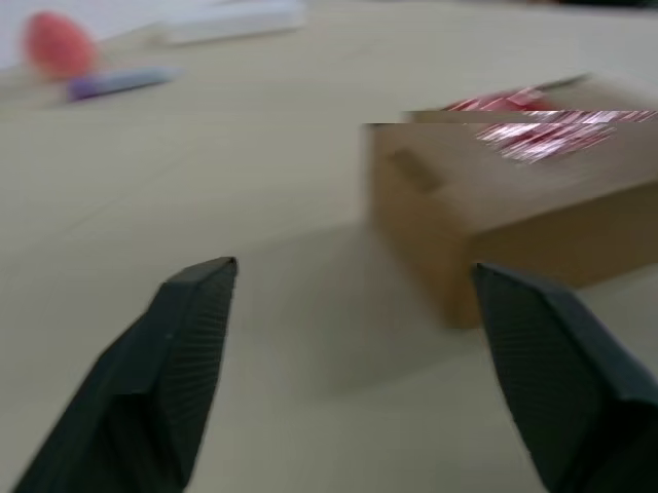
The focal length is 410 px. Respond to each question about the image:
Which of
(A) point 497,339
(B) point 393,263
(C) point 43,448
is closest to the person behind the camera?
(C) point 43,448

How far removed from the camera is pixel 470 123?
0.191 m

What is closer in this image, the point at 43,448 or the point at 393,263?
the point at 43,448

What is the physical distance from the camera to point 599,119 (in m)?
0.182

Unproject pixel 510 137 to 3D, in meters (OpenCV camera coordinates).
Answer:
(0.079, -0.049, 0.177)

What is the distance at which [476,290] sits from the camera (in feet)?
0.324

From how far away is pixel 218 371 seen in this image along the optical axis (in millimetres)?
86

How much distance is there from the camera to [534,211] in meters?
0.137

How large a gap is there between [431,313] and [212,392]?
10.3 centimetres

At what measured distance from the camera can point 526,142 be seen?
172mm

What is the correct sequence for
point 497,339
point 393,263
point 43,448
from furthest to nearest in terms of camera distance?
1. point 393,263
2. point 497,339
3. point 43,448

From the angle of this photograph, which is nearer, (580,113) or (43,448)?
(43,448)

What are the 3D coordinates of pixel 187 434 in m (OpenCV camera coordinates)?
(-0.024, 0.032, 0.068)

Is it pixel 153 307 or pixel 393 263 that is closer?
pixel 153 307

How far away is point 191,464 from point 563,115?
20.5 cm

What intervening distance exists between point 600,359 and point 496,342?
29 mm

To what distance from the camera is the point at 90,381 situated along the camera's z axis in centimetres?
6.1

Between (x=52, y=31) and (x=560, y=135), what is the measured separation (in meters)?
0.525

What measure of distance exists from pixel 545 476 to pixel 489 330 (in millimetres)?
30

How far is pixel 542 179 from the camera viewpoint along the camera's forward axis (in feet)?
0.494

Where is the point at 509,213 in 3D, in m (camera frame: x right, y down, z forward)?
(0.061, -0.012, 0.137)

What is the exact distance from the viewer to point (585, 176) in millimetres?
150

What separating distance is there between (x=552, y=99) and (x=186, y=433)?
21.9cm
